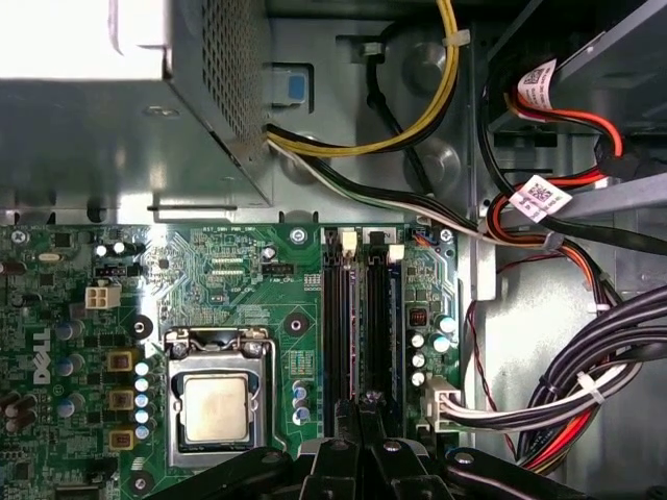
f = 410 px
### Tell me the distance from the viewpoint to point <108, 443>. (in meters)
0.197m

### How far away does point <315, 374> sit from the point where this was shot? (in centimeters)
20.3cm

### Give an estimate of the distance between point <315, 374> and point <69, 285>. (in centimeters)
12.6cm

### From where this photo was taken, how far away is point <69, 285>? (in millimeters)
197mm

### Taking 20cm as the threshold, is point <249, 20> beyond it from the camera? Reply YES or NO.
NO

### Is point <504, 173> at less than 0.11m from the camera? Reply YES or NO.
NO

